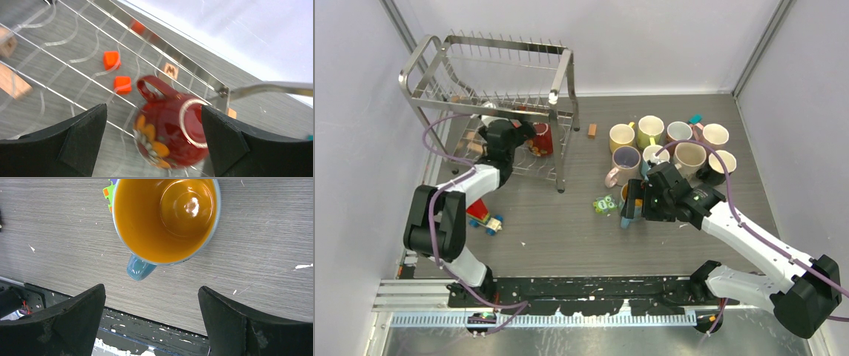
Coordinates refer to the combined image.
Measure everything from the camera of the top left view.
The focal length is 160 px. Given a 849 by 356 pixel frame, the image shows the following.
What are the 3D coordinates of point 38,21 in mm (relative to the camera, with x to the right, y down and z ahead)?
(-202, -117, 269)

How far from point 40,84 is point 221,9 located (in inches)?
15.59

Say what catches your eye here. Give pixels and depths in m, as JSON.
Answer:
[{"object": "red mug", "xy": [170, 133], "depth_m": 0.175}]

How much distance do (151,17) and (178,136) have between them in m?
0.323

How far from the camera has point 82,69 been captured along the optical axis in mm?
276

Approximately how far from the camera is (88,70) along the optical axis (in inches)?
11.04

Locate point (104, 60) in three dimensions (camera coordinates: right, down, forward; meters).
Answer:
(-0.092, -0.052, 0.285)

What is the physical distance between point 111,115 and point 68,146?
0.190m

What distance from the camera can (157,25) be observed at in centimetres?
39.1

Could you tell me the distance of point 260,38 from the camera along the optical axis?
16.28 inches

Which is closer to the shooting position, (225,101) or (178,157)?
(178,157)

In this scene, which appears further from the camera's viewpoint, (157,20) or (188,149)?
(157,20)

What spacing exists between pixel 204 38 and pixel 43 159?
0.459 m

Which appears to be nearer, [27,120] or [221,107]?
[27,120]

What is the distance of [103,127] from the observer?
140 millimetres

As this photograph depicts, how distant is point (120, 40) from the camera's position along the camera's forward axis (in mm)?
330

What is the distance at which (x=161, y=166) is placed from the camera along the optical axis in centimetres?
20.0

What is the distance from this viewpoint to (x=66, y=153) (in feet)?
0.276
